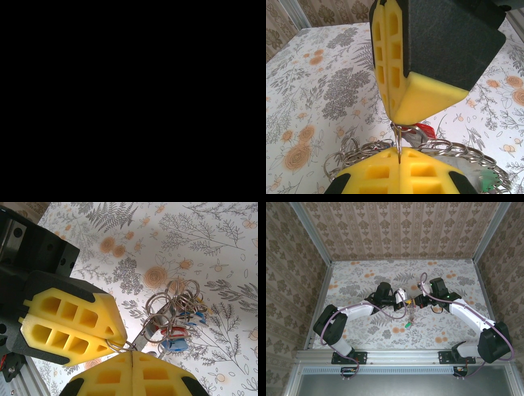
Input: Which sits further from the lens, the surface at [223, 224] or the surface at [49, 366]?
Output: the surface at [49, 366]
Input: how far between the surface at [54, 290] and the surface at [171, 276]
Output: 8.1 inches
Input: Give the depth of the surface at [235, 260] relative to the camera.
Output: 8.8 inches
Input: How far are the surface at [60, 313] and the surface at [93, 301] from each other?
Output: 0.8 inches
